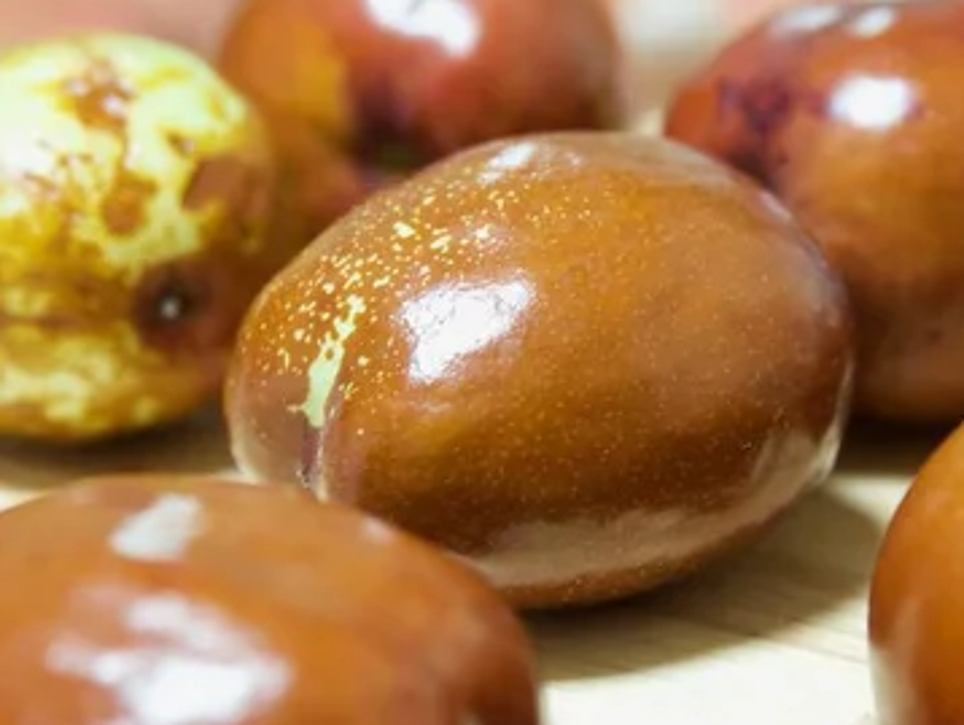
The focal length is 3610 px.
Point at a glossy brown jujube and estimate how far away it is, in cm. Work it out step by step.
Position in the image: (556, 362)
Endpoints: (232, 373), (846, 357)
Span in the image = √((846 − 232)² + (373 − 357)²) = 614 px
Actual span ≈ 3.5 cm
Distance = focal length × actual span ÷ span in the image = 3610 × 3.5 ÷ 614 = 20.6 cm
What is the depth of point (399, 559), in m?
0.181
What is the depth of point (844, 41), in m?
0.228
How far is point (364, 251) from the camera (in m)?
0.208
